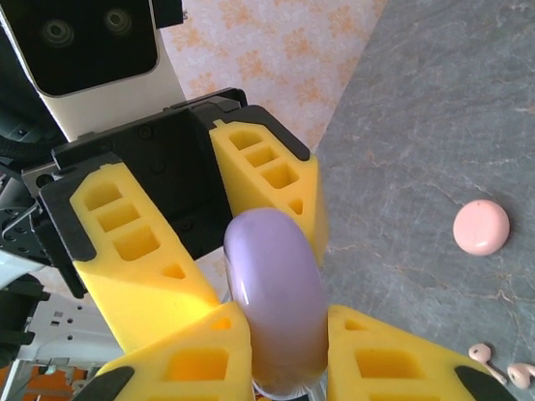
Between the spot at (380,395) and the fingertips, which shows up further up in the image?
The fingertips.
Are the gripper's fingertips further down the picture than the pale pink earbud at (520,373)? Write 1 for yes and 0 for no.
0.
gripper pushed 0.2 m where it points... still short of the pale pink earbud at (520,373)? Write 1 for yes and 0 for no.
0
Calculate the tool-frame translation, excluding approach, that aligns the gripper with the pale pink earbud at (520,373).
Right: 6.4 in; down: 6.6 in.
